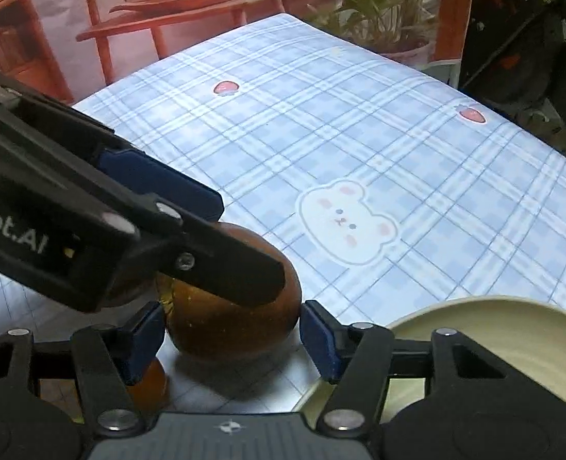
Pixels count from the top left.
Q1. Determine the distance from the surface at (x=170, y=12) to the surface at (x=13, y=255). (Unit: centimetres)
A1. That's roughly 79.0 centimeters.

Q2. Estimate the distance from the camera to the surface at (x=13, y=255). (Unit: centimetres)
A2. The surface at (x=13, y=255) sits about 6.1 centimeters away.

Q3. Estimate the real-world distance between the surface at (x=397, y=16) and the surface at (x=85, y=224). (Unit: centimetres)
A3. Just about 94.6 centimeters.

